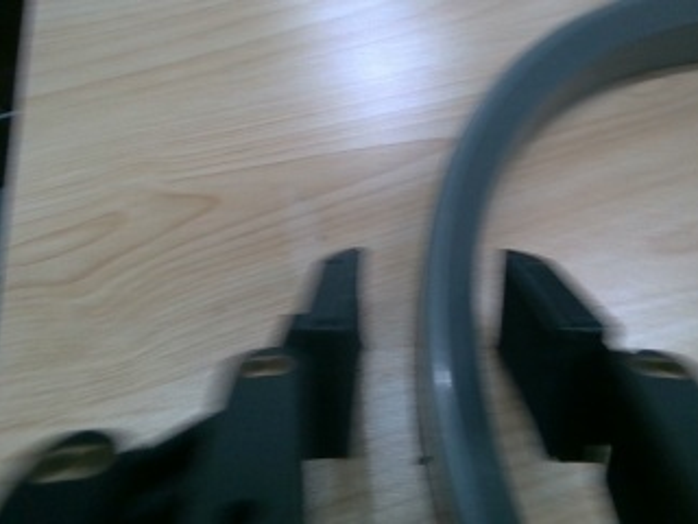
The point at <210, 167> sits 143mm from the camera.
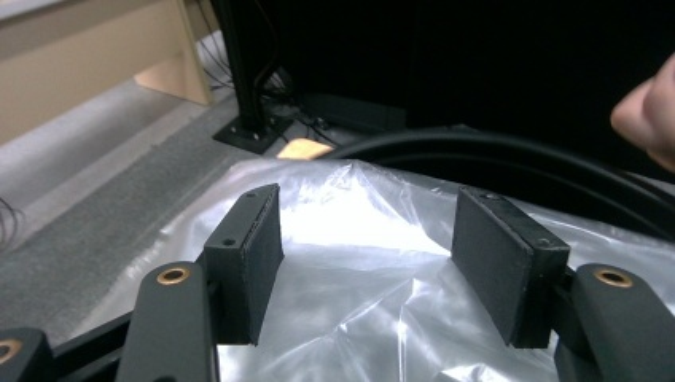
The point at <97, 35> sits 1369mm from the camera.
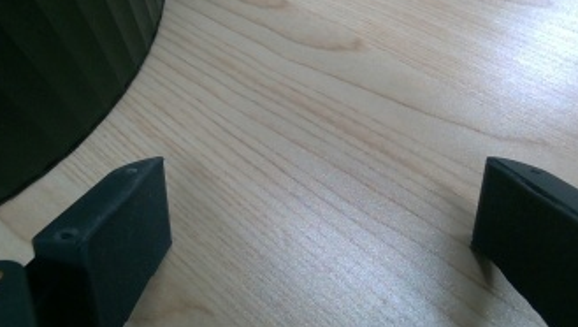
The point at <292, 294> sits 96mm from the camera.
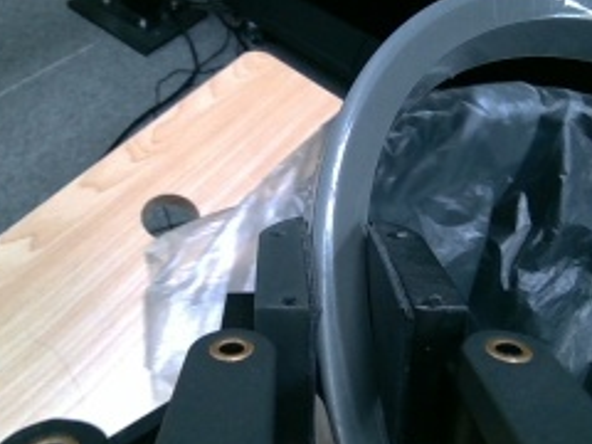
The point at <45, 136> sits 1286mm from the camera.
